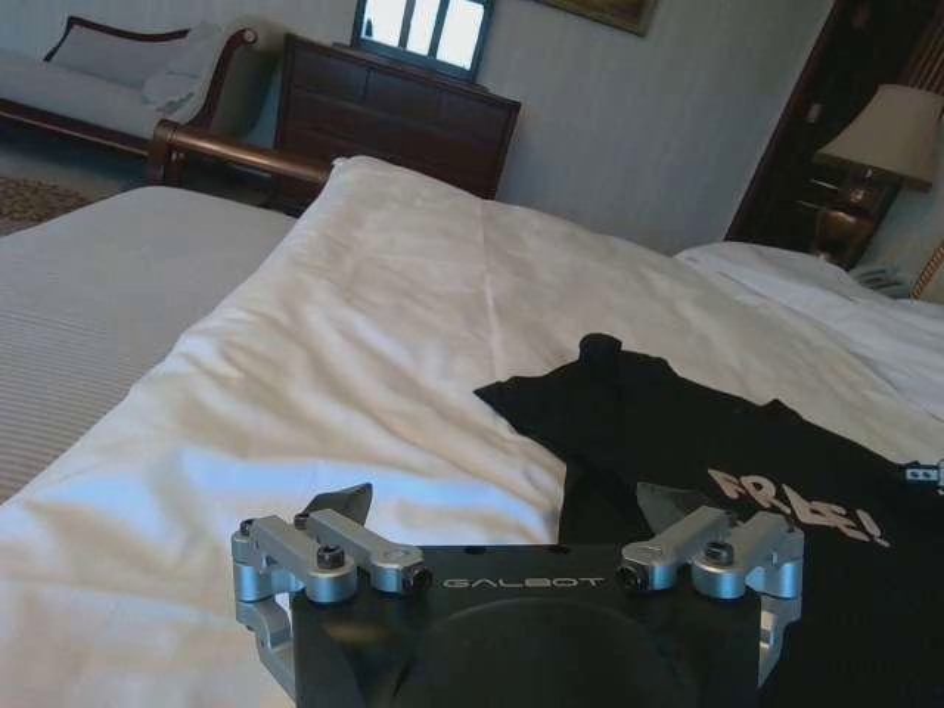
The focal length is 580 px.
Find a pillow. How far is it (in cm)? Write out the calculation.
Pixel: (171, 84)
Edges: (152, 107), (219, 32)
Size in pixels = √((219 - 152)² + (107 - 32)²) = 101 px
Physical size ≈ 47.4 cm
Depth = focal length · physical size / size in pixels = 580 · 47.4 / 101 = 272.2 cm
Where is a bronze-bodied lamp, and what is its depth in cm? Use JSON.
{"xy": [890, 140], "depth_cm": 216.2}
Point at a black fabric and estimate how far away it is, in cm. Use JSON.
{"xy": [614, 412], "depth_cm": 59.3}
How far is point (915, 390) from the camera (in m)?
1.008
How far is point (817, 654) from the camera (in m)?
0.378
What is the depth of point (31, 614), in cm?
27.0
